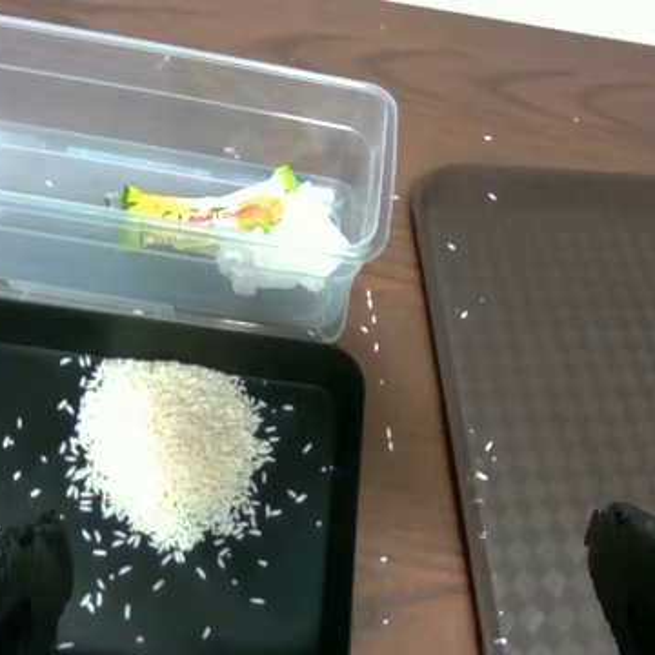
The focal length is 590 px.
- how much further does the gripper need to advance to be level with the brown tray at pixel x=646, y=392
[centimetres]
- 27.2 cm
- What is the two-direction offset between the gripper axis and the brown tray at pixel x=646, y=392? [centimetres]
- Right by 21.9 cm, down by 14.4 cm
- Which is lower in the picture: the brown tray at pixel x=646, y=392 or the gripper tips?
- The gripper tips
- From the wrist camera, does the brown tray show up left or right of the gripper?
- Right
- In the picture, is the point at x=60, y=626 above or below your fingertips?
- Below
